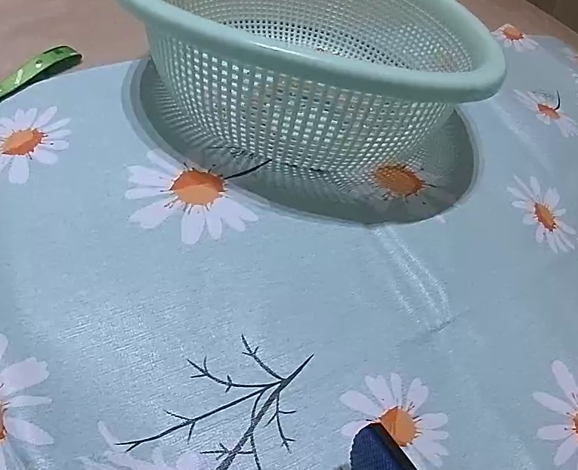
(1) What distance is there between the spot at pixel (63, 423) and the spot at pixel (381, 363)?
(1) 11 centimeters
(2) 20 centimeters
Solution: 1
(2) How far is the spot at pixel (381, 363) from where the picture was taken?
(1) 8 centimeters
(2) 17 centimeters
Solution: 2
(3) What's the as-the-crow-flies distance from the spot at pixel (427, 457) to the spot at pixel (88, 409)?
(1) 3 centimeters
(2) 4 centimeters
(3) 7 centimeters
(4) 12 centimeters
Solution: 4
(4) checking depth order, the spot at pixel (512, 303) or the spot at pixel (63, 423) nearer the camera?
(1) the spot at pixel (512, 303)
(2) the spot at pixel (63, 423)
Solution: 2
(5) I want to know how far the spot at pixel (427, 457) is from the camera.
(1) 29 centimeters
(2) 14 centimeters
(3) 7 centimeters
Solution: 2
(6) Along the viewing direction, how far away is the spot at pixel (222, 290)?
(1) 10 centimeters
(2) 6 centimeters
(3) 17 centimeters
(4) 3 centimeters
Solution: 3
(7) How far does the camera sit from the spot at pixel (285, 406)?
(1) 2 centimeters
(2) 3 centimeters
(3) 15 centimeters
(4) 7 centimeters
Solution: 3
